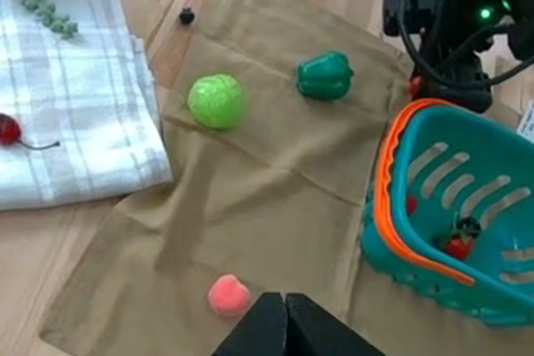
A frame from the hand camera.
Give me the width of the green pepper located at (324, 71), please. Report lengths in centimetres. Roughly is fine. 5
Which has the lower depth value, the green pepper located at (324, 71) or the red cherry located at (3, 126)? red cherry
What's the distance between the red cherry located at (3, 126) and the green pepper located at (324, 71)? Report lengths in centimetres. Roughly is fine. 30
